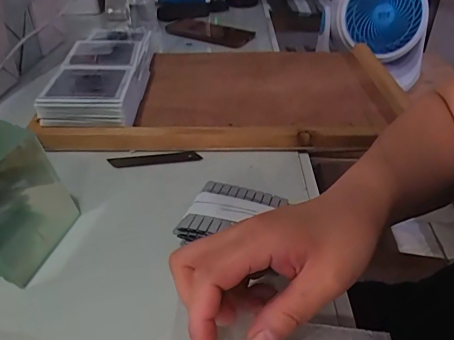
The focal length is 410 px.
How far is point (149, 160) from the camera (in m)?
0.470
